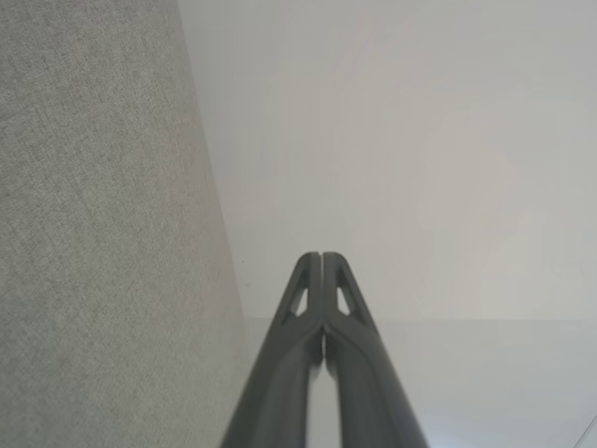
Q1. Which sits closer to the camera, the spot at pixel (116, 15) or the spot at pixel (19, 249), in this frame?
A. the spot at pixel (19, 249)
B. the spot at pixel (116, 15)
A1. A.

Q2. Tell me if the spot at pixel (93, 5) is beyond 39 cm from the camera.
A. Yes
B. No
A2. B.

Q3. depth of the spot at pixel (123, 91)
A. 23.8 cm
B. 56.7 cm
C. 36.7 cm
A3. A.

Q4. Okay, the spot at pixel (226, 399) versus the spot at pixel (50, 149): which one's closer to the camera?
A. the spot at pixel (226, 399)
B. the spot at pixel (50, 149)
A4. B.

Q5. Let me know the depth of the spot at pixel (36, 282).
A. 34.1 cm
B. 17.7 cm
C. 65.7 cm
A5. B.

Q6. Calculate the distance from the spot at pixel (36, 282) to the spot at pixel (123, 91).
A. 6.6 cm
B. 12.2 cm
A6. B.

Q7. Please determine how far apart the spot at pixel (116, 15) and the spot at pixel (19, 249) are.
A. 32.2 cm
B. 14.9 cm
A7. B.

